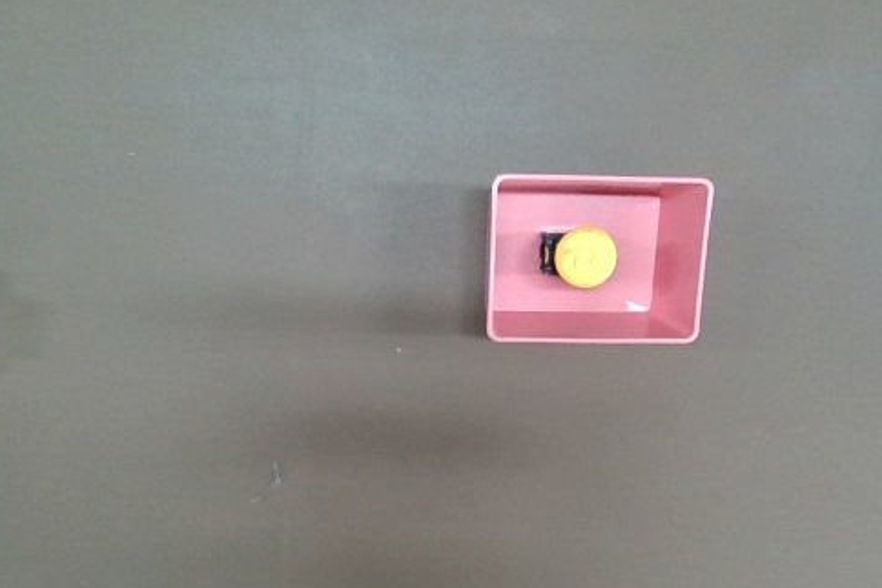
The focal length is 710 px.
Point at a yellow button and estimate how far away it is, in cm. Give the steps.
Location: (584, 257)
Endpoints: (563, 278), (608, 233)
Apparent span = √((608 − 563)² + (278 − 233)²) = 64 px
True span ≈ 4.0 cm
Depth = focal length × true span / apparent span = 710 × 4.0 / 64 = 44.4 cm
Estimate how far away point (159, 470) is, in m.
0.553
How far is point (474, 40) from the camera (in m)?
0.495
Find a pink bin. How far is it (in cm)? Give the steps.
Location: (656, 219)
Endpoints: (489, 257), (704, 263)
Apparent span = √((704 − 489)² + (263 − 257)²) = 215 px
True span ≈ 15.1 cm
Depth = focal length × true span / apparent span = 710 × 15.1 / 215 = 49.9 cm
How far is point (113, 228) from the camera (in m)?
0.511
